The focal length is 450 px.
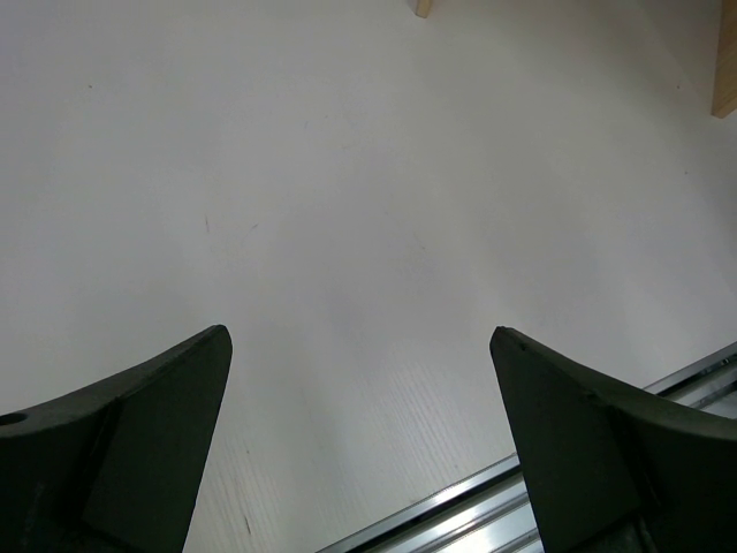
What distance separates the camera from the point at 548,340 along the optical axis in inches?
17.49

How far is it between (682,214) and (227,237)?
49.7cm

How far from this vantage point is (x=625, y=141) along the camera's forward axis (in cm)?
52.2

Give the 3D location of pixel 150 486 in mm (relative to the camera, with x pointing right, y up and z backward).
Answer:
(-46, -43, -93)

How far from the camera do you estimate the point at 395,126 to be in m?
0.500

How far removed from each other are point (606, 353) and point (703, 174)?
259 mm

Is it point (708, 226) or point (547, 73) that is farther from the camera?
point (547, 73)

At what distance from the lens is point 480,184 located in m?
0.488

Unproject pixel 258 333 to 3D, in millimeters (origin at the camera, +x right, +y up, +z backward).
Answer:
(-105, -50, -422)

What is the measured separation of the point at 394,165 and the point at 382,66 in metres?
0.132

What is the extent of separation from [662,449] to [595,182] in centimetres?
50.3

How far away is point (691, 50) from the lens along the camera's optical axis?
57.2cm

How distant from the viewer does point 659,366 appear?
17.57 inches

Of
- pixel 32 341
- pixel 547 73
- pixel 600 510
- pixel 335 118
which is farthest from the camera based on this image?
pixel 547 73

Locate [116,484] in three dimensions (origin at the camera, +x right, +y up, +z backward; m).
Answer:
(-0.046, -0.037, -0.081)

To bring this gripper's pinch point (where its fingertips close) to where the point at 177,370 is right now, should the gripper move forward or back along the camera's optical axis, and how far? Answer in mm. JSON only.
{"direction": "back", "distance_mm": 43}

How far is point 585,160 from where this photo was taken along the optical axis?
50.9cm

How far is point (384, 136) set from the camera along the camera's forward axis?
1.626 ft

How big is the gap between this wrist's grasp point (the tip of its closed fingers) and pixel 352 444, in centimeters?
28.2

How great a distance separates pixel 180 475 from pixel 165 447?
13mm

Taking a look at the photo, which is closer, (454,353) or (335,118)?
(454,353)

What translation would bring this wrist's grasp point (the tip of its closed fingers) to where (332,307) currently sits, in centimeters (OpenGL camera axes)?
(-3.5, -0.6, -28.6)

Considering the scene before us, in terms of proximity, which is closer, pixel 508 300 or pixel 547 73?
pixel 508 300

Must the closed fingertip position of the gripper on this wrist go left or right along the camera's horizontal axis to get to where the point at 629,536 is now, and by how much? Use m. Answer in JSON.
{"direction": "right", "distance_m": 0.046}

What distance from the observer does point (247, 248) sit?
445 millimetres

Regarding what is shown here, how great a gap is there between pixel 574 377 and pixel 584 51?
596 millimetres

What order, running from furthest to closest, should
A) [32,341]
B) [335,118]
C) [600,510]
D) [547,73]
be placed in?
[547,73] → [335,118] → [32,341] → [600,510]
